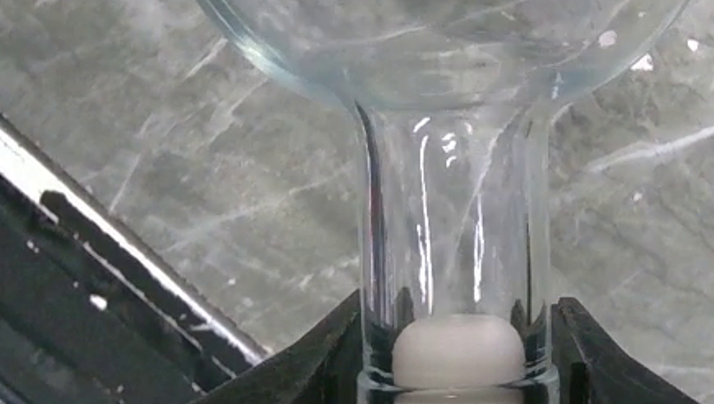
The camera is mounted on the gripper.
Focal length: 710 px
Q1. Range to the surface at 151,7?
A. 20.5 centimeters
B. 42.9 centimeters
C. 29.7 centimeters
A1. A.

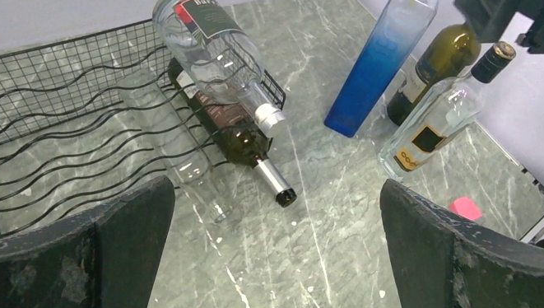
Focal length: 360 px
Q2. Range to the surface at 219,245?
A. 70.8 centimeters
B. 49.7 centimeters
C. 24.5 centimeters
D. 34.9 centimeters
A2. B.

